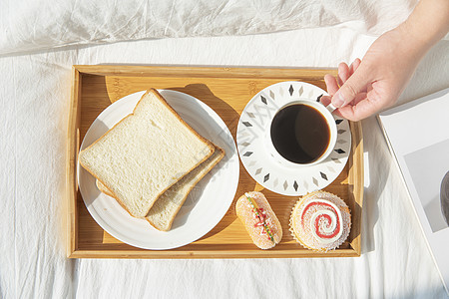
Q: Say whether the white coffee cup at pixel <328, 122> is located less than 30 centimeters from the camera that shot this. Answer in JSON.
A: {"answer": false}
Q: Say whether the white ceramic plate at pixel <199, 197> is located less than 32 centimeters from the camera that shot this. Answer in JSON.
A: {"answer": false}
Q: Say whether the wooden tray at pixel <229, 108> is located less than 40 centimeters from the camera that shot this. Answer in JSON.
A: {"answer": false}
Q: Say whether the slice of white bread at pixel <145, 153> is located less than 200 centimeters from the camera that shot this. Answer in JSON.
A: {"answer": true}
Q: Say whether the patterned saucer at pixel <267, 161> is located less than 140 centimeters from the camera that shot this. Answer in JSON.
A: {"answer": true}
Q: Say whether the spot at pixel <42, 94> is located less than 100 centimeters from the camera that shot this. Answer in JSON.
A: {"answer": true}
